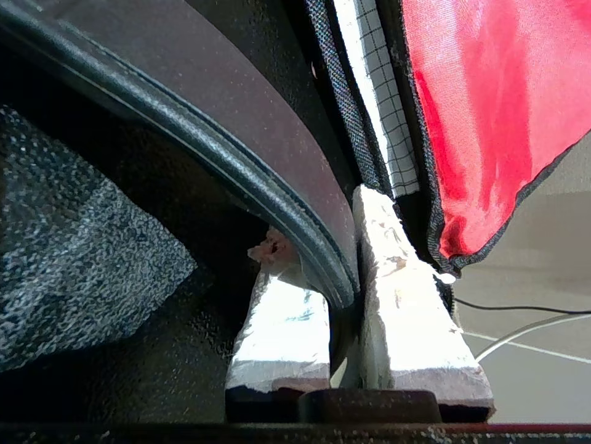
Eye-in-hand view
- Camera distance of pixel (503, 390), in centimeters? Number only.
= 60.9
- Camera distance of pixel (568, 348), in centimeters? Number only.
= 59.6
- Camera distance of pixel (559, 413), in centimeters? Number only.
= 55.5
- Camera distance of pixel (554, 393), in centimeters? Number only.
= 56.8
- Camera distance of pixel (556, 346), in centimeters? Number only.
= 60.5
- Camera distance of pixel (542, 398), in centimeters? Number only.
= 57.1
